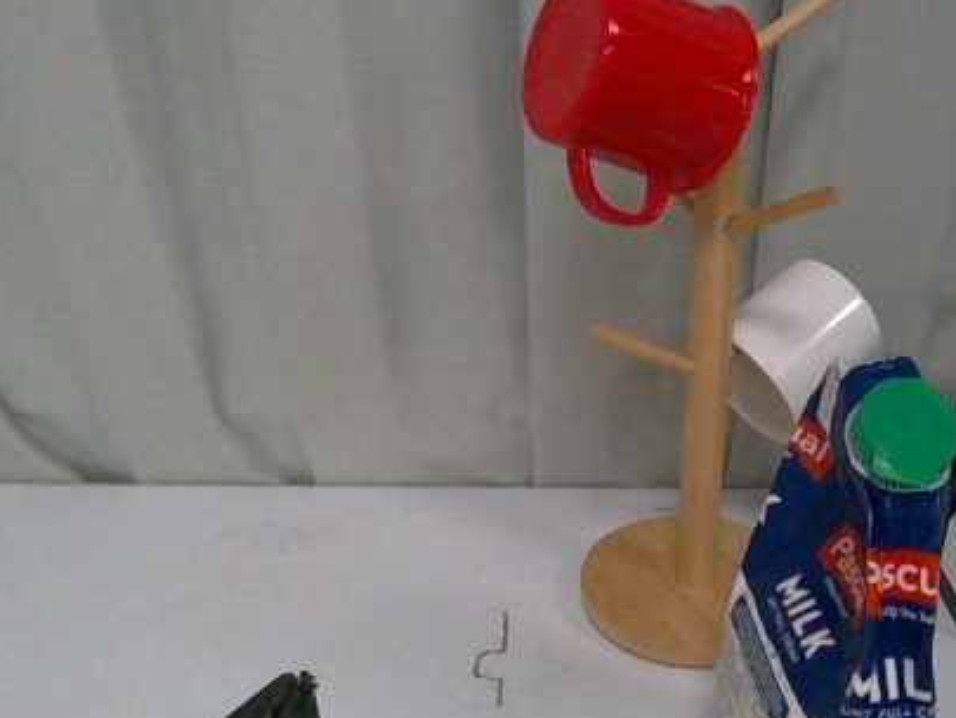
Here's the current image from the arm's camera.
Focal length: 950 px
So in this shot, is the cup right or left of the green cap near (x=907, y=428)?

left

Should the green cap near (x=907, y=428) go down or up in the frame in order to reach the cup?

up

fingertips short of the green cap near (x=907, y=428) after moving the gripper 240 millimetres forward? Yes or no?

No.

